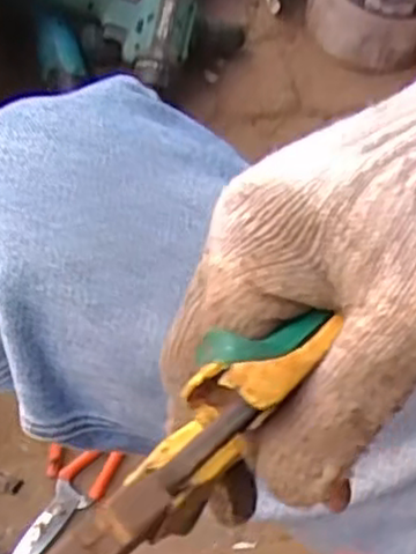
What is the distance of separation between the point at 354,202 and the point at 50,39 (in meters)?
0.695

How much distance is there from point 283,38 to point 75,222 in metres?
0.669

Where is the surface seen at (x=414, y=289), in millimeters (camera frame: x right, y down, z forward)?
(50, 4, 210)

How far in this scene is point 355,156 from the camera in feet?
0.720

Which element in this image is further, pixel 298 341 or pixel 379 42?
pixel 379 42

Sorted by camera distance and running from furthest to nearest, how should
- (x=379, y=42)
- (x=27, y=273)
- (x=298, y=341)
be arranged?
(x=379, y=42), (x=27, y=273), (x=298, y=341)

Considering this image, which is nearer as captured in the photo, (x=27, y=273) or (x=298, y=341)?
(x=298, y=341)

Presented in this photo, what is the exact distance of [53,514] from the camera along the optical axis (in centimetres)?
69.9

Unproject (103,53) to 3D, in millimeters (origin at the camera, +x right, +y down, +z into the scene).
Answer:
(-106, -219, 879)

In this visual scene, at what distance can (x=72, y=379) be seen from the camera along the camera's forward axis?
37.3cm

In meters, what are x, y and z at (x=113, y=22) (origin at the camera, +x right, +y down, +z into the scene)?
(-0.091, -0.237, 0.841)

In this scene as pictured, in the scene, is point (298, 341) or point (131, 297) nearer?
point (298, 341)

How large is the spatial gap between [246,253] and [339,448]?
5.4 cm

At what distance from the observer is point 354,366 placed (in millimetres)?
209

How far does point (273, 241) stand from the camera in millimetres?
218

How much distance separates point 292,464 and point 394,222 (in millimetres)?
63

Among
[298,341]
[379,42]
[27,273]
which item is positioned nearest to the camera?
[298,341]

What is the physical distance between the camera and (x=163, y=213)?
1.125ft

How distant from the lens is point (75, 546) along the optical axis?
179 mm

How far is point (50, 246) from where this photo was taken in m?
0.336

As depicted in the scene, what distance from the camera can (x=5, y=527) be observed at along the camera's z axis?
69.5 cm

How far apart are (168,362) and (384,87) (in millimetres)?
774

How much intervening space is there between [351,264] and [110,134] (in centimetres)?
15.8
